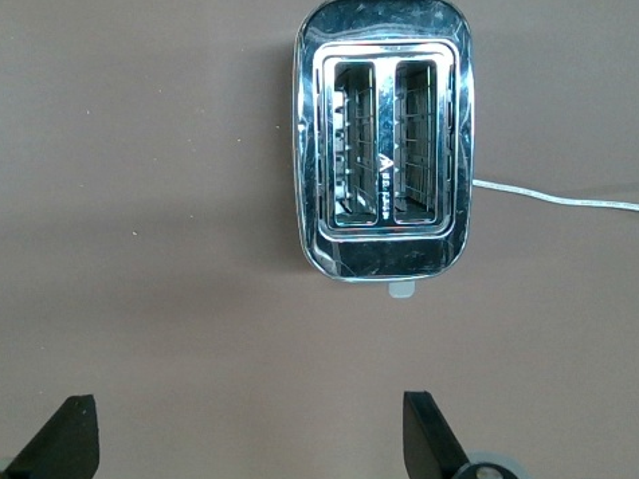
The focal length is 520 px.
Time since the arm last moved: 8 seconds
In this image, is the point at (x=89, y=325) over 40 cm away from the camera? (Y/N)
Y
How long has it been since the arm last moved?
It has been 8 seconds since the arm last moved.
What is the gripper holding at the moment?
Nothing
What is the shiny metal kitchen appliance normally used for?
Toasting bread
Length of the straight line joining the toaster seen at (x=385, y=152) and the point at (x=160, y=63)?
Around 30.5 cm, point to point.
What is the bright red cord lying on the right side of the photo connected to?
The cord is white, not red
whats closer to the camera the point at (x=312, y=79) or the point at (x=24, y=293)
The point at (x=312, y=79) is nearer.
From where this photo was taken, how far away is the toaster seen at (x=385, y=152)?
Maybe 45.6 cm.
